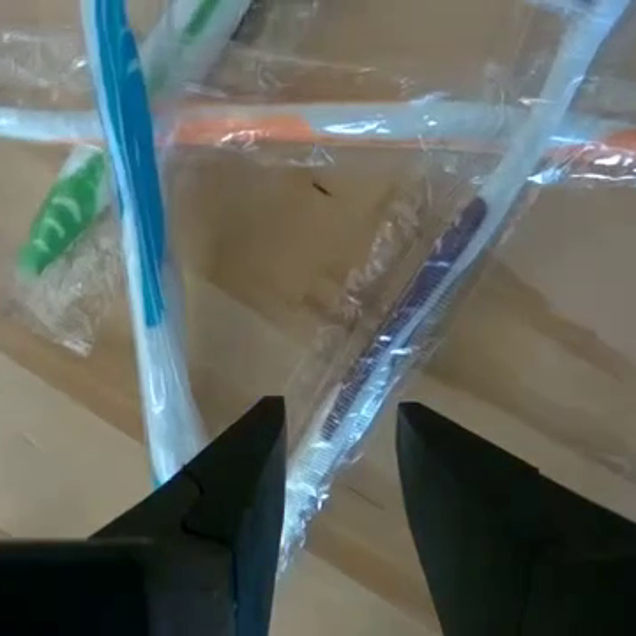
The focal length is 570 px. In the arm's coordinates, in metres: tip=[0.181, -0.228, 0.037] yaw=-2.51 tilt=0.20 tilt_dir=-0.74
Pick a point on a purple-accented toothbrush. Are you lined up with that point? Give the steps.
Purple-accented toothbrush: pixel (400, 327)
Spot straight below the gripper: (336, 384)
Gap right in the picture ≈ 0.014 m
Gap up in the picture ≈ 0.013 m
Picture right, in the arm's axes = (cos(yaw), sin(yaw)) = (cos(-2.51), sin(-2.51)) = (-0.807, -0.590)
Picture up, in the arm's axes = (-sin(yaw), cos(yaw)) = (0.590, -0.807)
Move = gap right * picture right + gap up * picture up = 0.014 * (-0.807, -0.590) + 0.013 * (0.590, -0.807) = (-0.004, -0.019) m
New position = tip + move = (0.181, -0.228) + (-0.004, -0.019) = (0.177, -0.247) m
Length of the move = sqrt((-0.004)^2 + (-0.019)^2) = 0.019 m
Lined up (within 0.02 m)? 0.019 < 0.02, so yes
